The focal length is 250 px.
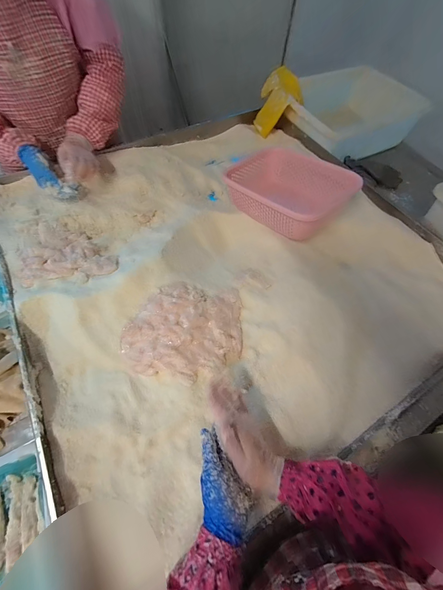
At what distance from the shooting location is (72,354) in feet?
1.724

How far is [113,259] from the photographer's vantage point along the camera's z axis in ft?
2.026

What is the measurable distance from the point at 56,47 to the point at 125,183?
326mm

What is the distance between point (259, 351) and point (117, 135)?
150.0cm

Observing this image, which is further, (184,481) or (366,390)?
(366,390)

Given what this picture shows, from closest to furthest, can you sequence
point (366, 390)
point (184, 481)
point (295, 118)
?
point (184, 481) < point (366, 390) < point (295, 118)

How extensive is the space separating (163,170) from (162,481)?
82.7 cm

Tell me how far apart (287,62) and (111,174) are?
7.558ft

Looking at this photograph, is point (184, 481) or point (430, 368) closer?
point (184, 481)

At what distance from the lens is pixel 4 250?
0.608 meters

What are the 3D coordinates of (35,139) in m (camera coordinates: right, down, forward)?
(-0.526, -0.441, 0.709)

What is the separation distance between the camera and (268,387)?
51.0 centimetres

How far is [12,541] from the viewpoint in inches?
15.47

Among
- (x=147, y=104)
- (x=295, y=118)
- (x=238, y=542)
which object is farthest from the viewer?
(x=147, y=104)

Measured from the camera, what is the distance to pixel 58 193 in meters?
0.681

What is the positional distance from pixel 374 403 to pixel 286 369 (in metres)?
0.177

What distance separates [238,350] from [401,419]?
1.212 feet

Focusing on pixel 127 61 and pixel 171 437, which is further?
pixel 127 61

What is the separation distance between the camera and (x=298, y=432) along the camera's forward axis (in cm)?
45.0

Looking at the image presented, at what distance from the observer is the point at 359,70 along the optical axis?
4.703 feet

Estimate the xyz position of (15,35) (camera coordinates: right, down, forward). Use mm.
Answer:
(-462, -583, 564)

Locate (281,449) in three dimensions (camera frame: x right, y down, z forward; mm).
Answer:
(103, 267, 433)

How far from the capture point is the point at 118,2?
1.136 m
